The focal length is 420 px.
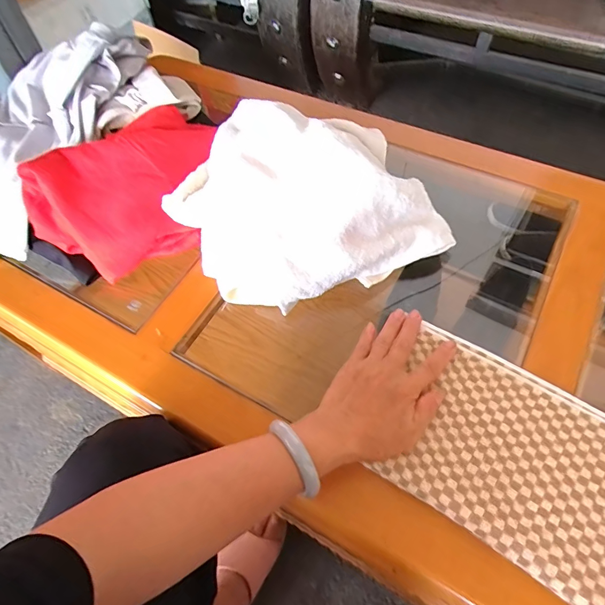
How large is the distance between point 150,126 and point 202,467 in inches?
16.76

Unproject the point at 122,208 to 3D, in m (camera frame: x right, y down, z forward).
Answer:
(-0.216, -0.113, 0.503)

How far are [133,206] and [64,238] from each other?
90 millimetres

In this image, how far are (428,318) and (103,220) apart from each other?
607mm

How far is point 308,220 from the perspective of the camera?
1.543ft

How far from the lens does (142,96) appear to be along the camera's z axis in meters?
0.575

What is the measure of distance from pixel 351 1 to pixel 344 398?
1037 mm

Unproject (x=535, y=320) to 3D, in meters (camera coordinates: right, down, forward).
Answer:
(0.266, 0.020, 0.478)

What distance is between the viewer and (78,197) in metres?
0.481

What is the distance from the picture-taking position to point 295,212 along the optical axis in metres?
0.477

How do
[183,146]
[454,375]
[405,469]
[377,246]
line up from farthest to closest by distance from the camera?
[183,146] → [377,246] → [454,375] → [405,469]

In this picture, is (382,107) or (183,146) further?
(382,107)

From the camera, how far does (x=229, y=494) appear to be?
0.312m

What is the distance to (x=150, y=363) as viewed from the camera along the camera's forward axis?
1.601 feet

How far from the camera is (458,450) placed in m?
0.390

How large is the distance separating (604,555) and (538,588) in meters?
0.060

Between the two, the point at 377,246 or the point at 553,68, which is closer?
the point at 377,246

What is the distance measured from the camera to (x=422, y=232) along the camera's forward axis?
0.501 m

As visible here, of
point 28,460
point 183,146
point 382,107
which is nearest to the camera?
point 183,146

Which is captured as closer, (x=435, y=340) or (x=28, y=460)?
(x=435, y=340)

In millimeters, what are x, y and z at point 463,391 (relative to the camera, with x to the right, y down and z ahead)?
(162, 89, 421)

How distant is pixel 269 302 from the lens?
49.7cm

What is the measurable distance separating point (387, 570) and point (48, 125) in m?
0.706
